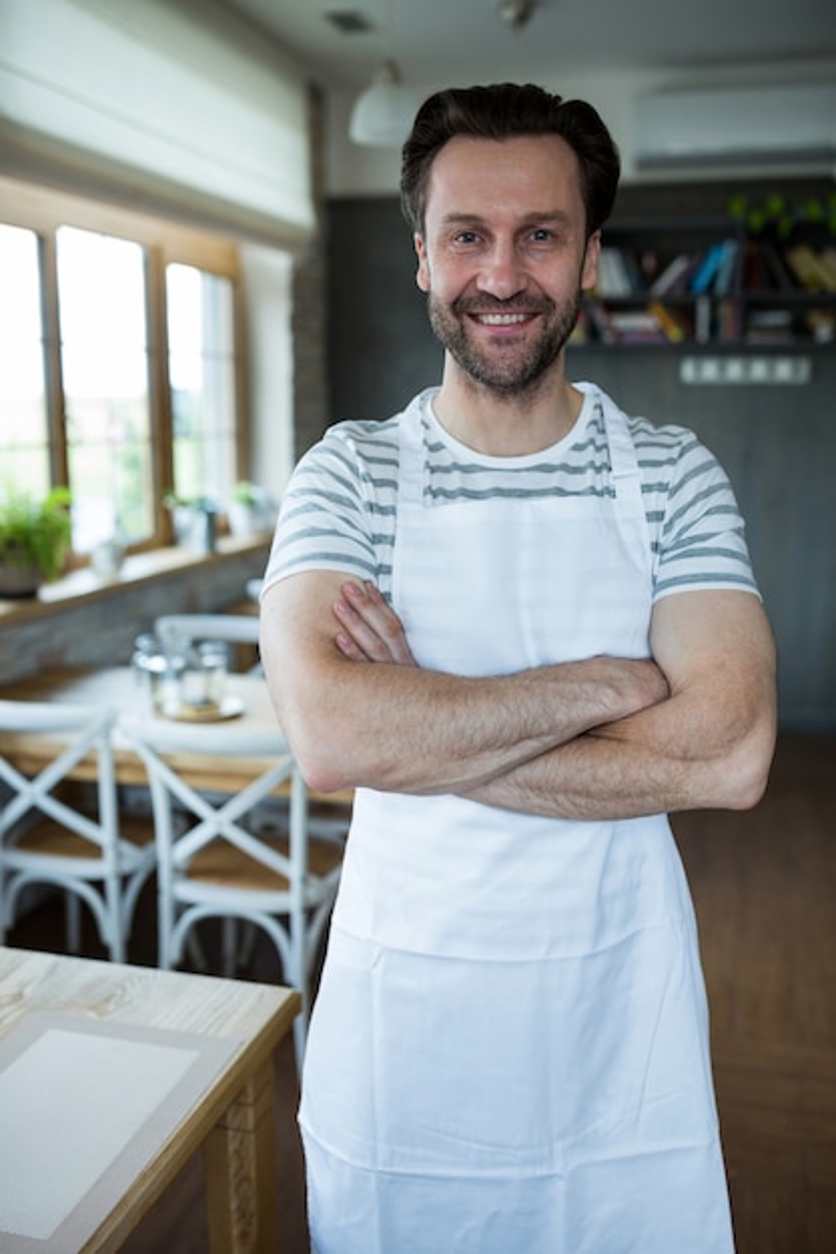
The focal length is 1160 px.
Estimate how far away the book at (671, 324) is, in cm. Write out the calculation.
Edges: (655, 299), (682, 342)
True size ≈ 23.4 cm
Size in pixels = √((682 − 655)² + (342 − 299)²) = 51 px
Distance from the camera = focal length × true size / size in pixels = 1160 × 23.4 / 51 = 532.2 cm
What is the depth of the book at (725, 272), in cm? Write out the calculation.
Edges: (732, 239), (720, 297)
True size ≈ 27.3 cm
Size in pixels = √((732 − 720)² + (297 − 239)²) = 59 px
Distance from the camera = focal length × true size / size in pixels = 1160 × 27.3 / 59 = 536.7 cm
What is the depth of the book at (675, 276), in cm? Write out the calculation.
Edges: (690, 256), (653, 298)
True size ≈ 25.9 cm
Size in pixels = √((690 − 653)² + (298 − 256)²) = 56 px
Distance from the camera = focal length × true size / size in pixels = 1160 × 25.9 / 56 = 536.5 cm
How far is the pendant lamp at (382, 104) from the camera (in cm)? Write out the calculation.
Edges: (384, 61), (383, 148)
True size ≈ 28.7 cm
Size in pixels = √((384 − 383)² + (148 − 61)²) = 87 px
Distance from the camera = focal length × true size / size in pixels = 1160 × 28.7 / 87 = 382.7 cm
